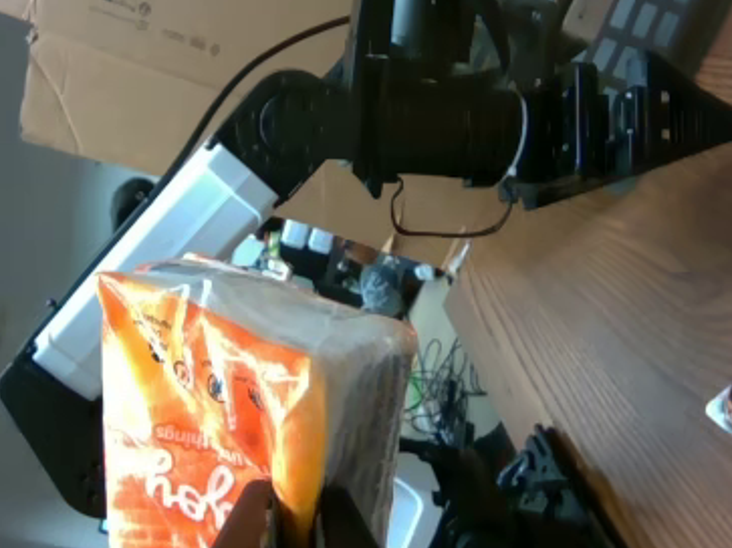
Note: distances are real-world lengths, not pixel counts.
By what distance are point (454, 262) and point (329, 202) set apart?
8.80 inches

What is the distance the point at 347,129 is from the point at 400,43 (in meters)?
0.056

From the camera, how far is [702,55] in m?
0.602

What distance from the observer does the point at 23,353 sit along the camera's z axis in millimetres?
376

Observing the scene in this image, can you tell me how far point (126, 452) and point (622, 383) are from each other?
21.10 inches

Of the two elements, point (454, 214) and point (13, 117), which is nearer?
point (454, 214)

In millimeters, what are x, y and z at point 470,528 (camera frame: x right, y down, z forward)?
(73, 181, 471)

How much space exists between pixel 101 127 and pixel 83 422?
20.99 inches

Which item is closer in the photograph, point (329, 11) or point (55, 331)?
point (55, 331)

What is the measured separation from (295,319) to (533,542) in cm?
45.3

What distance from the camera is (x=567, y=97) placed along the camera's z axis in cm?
38.2

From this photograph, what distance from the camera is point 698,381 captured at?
501 mm

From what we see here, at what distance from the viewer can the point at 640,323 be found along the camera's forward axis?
1.903ft

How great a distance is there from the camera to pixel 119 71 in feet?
2.593

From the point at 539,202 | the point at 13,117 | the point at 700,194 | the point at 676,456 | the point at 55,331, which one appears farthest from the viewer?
the point at 13,117

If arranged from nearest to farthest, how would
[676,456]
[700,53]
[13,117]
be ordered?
[676,456]
[700,53]
[13,117]

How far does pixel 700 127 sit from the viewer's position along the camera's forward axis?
37.3 centimetres

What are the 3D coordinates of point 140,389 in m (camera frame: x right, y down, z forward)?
(-0.039, 0.020, 0.110)

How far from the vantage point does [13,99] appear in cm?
264.7

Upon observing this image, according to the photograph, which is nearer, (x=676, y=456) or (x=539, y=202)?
(x=539, y=202)

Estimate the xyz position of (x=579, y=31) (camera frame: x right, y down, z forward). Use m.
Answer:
(0.127, -0.145, 0.403)

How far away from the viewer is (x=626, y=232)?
64.0 centimetres

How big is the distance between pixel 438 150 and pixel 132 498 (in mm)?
296
